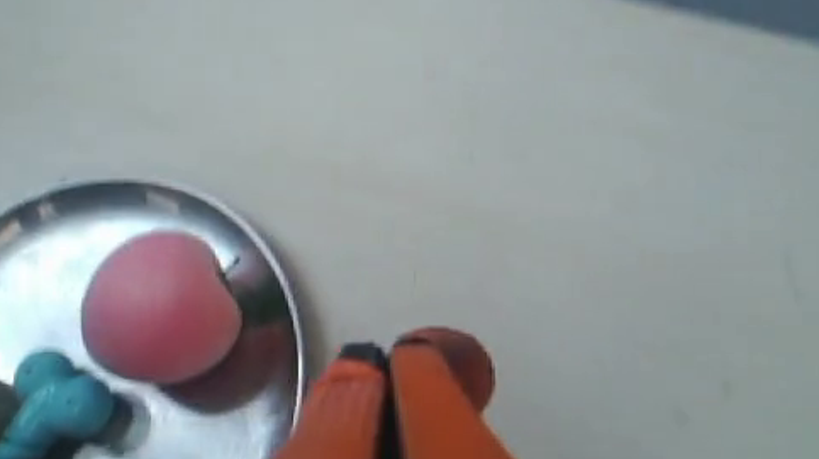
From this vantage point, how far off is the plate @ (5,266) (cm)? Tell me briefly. Approximately 50.1 centimetres.
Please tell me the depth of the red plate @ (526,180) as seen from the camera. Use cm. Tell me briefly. I can't tell, because I don't see any red plate.
